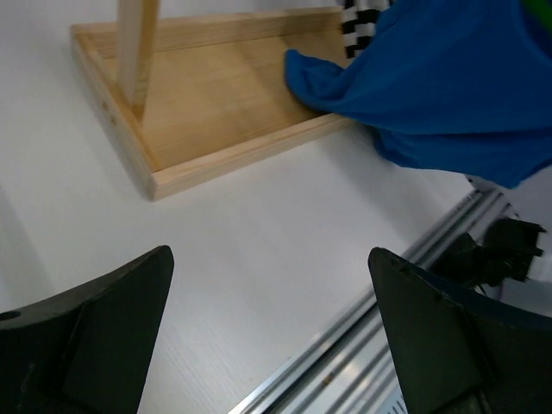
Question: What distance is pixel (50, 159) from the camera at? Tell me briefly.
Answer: Pixel (50, 159) is at a depth of 38.7 cm.

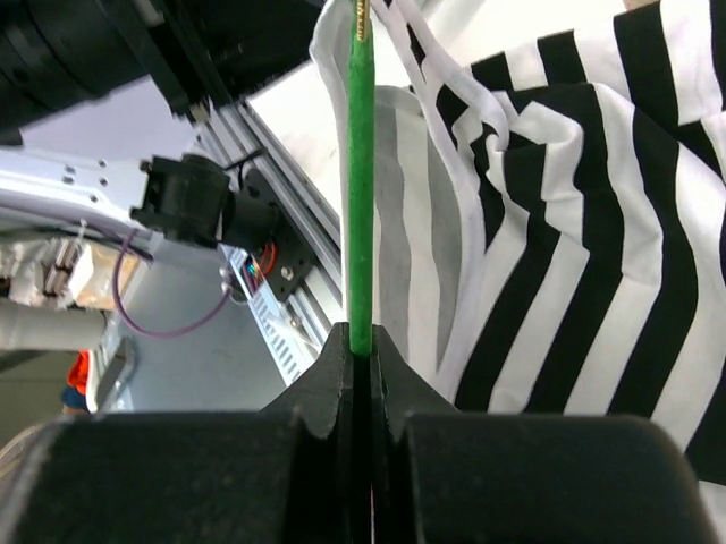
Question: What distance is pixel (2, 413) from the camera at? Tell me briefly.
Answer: Pixel (2, 413) is at a depth of 213.9 cm.

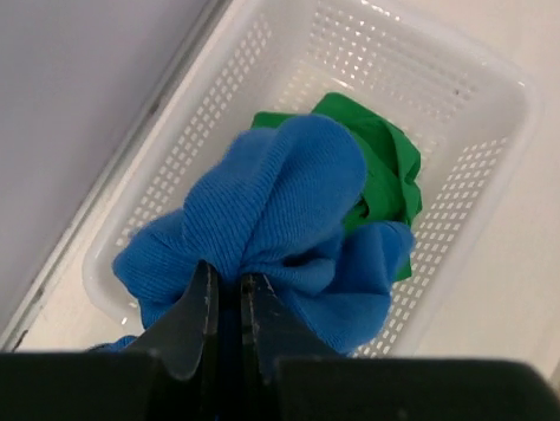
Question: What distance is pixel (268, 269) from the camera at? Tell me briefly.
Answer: Pixel (268, 269) is at a depth of 13.3 cm.

